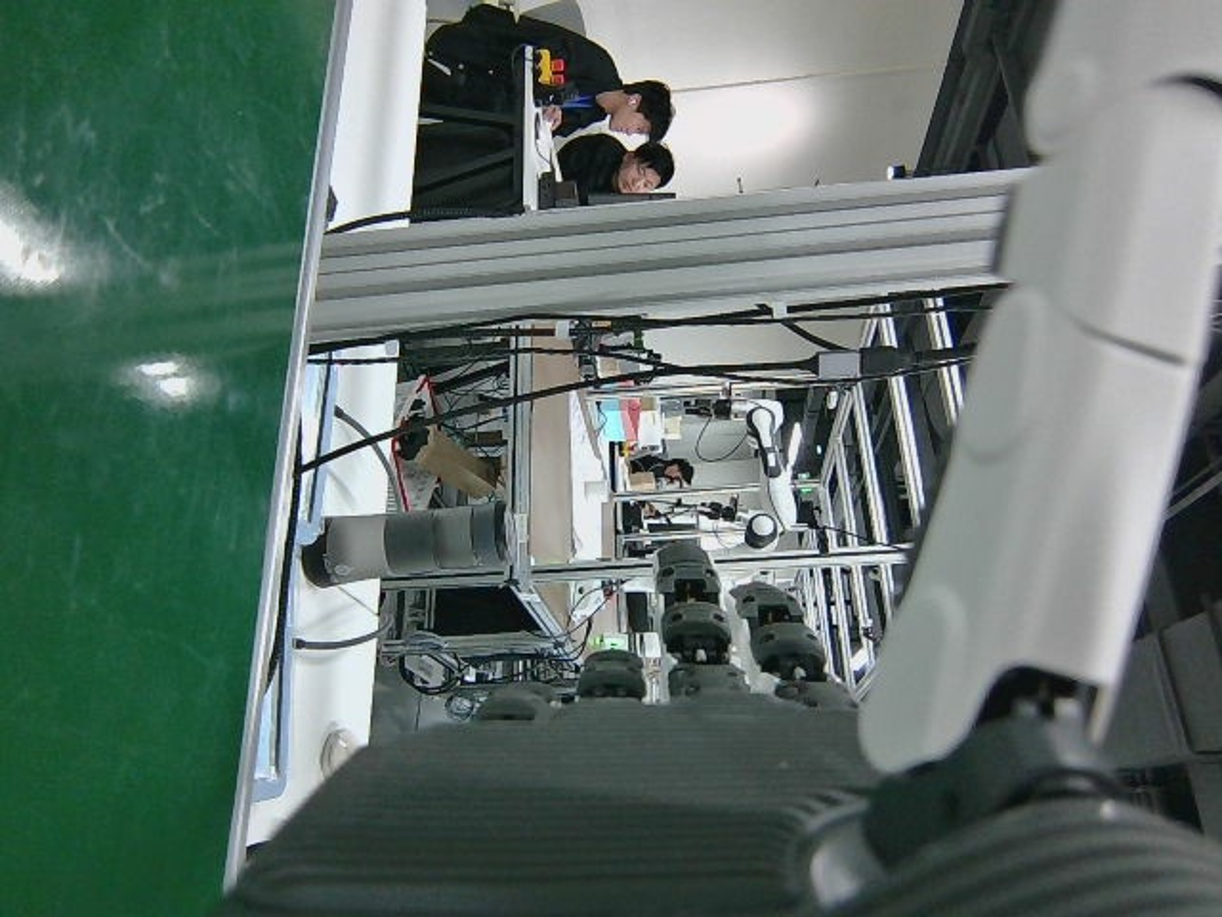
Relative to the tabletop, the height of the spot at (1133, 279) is one hundred seventy-four millimetres.
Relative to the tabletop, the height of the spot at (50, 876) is zero millimetres.
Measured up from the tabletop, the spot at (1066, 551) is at one hundred sixty-eight millimetres.
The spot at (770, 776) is one hundred forty-eight millimetres above the tabletop.
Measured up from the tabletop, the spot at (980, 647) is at one hundred sixty-three millimetres.
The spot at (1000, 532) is one hundred sixty-four millimetres above the tabletop.
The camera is one hundred forty millimetres above the tabletop.
